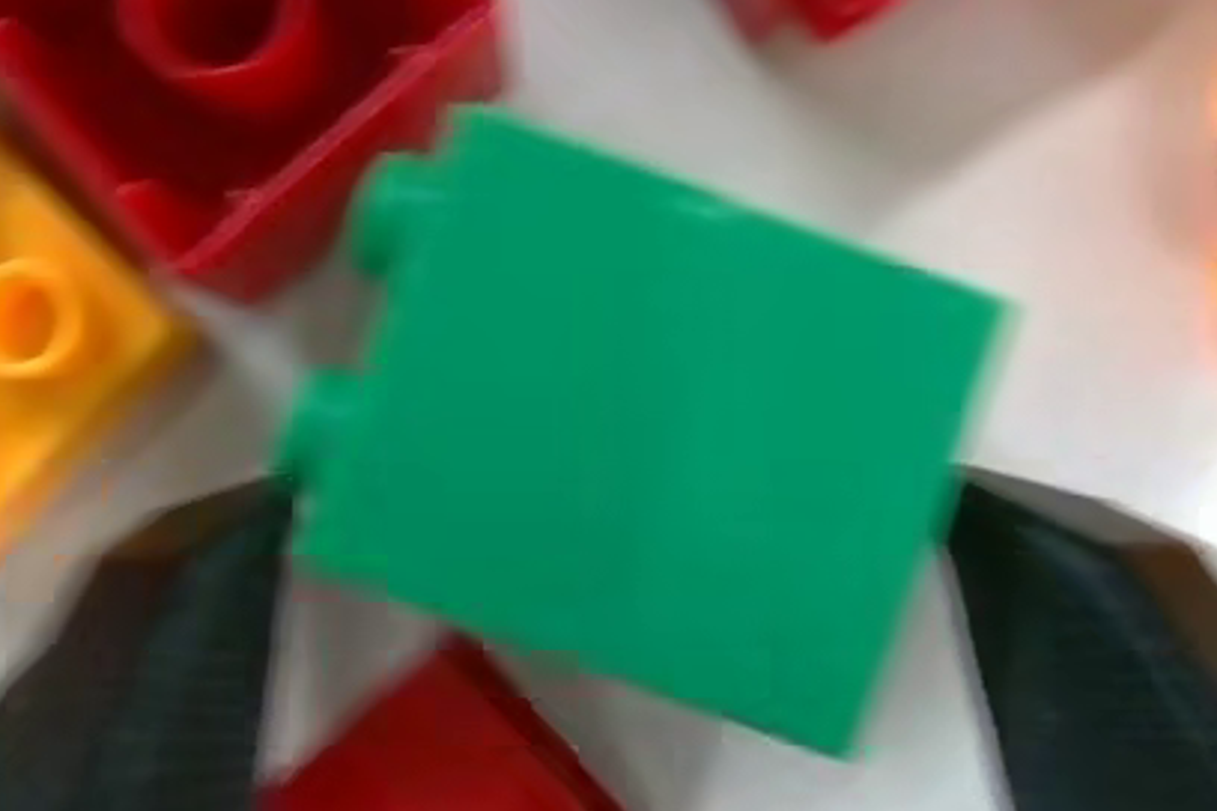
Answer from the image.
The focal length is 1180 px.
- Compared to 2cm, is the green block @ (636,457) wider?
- yes
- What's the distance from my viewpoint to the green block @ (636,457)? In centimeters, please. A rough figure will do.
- 9cm.
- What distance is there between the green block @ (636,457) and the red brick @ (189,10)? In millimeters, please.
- 51mm
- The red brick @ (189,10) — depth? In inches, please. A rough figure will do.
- Approximately 4in.
